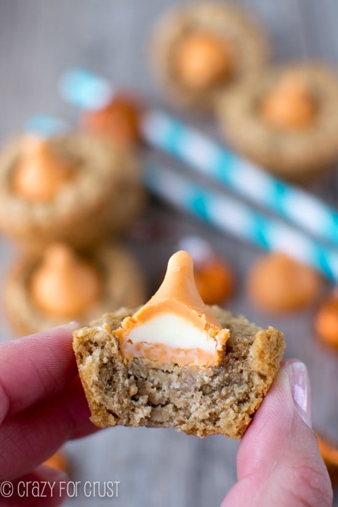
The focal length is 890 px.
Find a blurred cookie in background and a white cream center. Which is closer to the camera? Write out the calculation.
Blurred cookie in background: pixel (70, 286), depth ≈ 28.1 cm
White cream center: pixel (172, 333), depth ≈ 18.9 cm
Comparison: 18.9 < 28.1
Closer: white cream center
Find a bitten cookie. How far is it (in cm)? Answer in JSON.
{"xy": [176, 362], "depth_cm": 19.1}
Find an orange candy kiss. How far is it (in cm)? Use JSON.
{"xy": [64, 283], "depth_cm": 28.0}
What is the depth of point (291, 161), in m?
0.306
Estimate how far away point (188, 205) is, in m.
0.327
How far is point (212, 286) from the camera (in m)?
0.298
